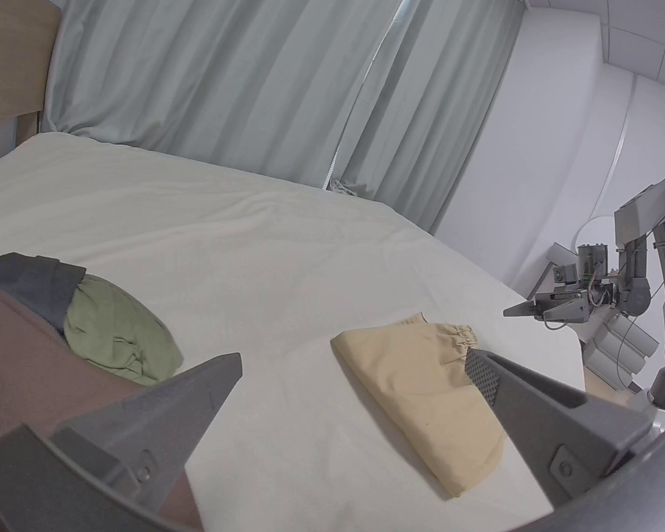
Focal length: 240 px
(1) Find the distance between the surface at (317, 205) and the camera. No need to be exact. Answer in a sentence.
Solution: Its depth is about 1.0 m.
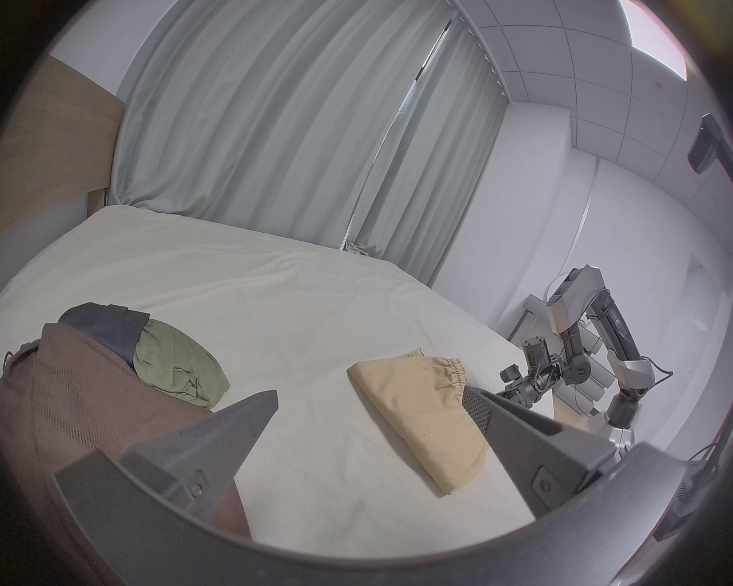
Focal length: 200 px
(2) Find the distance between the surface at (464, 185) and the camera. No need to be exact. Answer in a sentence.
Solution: Its depth is about 1.8 m.
